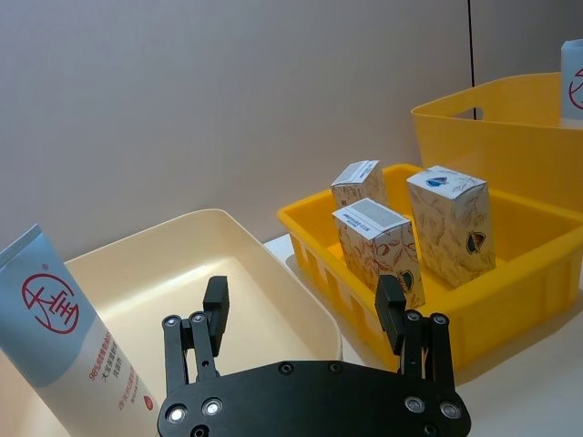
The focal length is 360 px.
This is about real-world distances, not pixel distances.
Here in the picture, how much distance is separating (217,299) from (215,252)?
1.037 feet

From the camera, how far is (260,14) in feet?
1.377

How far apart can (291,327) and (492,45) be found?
1.764 ft

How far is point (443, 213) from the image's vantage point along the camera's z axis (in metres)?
0.288

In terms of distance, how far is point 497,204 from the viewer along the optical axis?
1.059 ft

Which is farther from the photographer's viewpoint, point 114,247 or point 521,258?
point 114,247

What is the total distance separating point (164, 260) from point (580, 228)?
0.423m

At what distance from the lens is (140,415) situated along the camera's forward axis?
22.6 cm

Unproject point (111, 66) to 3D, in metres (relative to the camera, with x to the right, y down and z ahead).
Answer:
(-0.192, -0.166, 0.382)

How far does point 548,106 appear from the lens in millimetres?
506

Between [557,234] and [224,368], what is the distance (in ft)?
0.964

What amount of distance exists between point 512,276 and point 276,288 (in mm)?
185

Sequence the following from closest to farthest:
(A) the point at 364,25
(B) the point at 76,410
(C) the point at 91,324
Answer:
(B) the point at 76,410 < (C) the point at 91,324 < (A) the point at 364,25

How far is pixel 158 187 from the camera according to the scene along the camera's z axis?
17.37 inches

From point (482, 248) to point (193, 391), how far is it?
0.265 meters

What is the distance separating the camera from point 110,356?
222mm

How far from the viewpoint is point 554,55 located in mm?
602

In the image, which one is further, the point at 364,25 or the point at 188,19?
the point at 364,25

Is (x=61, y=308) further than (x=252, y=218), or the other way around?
(x=252, y=218)

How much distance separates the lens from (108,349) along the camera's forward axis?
0.739ft

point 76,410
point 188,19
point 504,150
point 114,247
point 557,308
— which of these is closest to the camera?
point 76,410

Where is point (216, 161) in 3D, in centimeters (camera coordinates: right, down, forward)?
(-9.4, -7.5, 45.7)

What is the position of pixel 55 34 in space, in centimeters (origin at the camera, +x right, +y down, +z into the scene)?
(-23.6, -18.7, 35.6)
